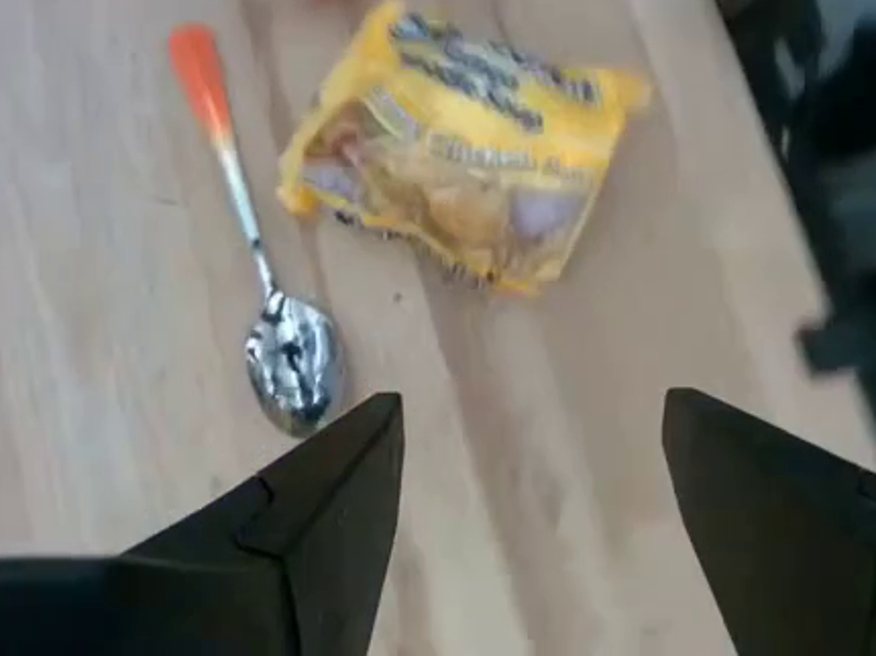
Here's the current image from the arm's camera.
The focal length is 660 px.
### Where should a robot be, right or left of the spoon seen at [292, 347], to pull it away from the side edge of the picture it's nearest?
right

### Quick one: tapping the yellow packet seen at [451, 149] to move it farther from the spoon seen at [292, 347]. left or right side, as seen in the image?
left

